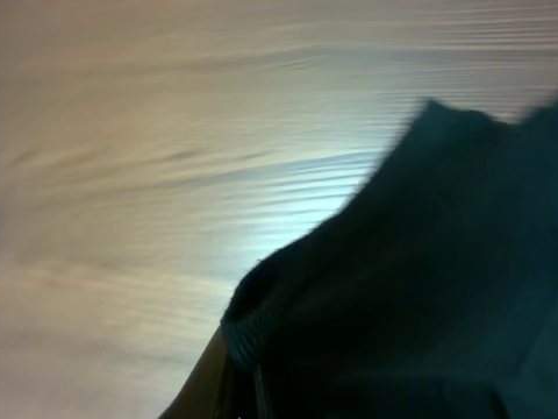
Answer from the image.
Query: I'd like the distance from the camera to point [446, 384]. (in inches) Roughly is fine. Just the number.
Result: 12
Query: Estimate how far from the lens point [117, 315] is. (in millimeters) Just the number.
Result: 356
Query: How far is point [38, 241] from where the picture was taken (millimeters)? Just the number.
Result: 376
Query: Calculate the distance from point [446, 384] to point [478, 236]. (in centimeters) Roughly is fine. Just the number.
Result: 11
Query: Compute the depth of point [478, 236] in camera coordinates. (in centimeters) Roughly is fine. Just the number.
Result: 30
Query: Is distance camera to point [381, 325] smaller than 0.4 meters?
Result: Yes
